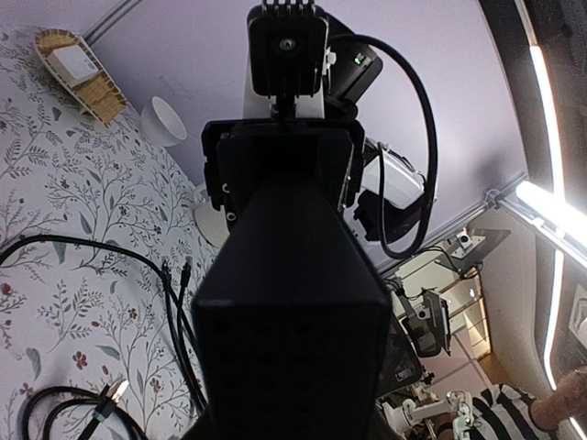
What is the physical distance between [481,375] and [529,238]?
2.540 m

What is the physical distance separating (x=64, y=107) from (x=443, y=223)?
3.392 feet

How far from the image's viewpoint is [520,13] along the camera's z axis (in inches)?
53.19

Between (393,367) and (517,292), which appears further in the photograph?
(517,292)

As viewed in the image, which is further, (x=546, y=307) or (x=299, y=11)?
(x=546, y=307)

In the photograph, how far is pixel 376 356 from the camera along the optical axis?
43mm

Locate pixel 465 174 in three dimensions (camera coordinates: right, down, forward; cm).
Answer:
(54.9, -13.0, 87.3)

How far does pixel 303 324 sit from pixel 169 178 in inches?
25.05

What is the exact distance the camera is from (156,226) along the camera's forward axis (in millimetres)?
480

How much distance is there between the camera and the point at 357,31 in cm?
66.8

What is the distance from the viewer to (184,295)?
446 millimetres

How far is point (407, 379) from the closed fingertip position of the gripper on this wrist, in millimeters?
1814

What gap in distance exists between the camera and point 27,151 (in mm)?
277

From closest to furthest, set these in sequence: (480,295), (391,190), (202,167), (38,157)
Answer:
(38,157) → (391,190) → (202,167) → (480,295)

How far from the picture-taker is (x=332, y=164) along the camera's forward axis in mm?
154

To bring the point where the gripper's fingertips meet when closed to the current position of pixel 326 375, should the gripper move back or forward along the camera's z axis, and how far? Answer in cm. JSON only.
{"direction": "back", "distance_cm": 5.0}

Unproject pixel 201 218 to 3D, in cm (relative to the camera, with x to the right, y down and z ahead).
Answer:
(-18.3, 0.6, 62.5)

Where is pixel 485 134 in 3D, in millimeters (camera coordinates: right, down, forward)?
(606, -254, 822)

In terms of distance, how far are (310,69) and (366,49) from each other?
0.356 feet

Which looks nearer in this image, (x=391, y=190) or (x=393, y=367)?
(x=391, y=190)

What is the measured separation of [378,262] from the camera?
0.952m

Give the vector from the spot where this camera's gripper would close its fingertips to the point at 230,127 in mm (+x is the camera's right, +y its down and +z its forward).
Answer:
(-37, -105, 89)

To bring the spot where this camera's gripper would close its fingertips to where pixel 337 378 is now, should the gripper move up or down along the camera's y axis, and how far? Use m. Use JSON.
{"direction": "up", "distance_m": 0.027}

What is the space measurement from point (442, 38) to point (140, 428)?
99.5 centimetres

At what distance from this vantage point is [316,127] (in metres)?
0.180

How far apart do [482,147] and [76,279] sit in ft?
3.419

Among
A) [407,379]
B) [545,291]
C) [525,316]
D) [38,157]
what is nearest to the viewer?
[38,157]
